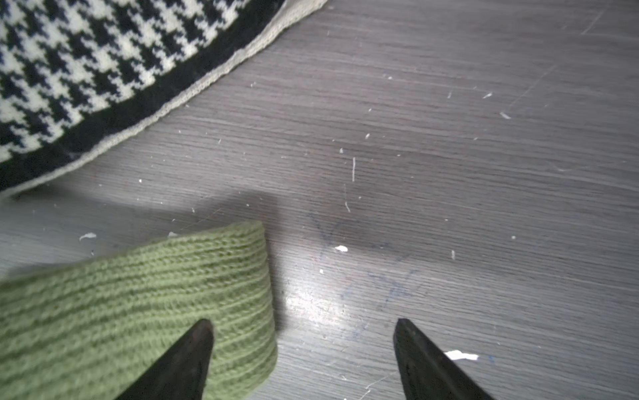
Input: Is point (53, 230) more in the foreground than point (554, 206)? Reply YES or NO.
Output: NO
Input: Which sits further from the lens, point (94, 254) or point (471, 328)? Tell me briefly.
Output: It's point (94, 254).
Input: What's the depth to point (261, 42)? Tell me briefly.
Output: Estimated at 6.3in.
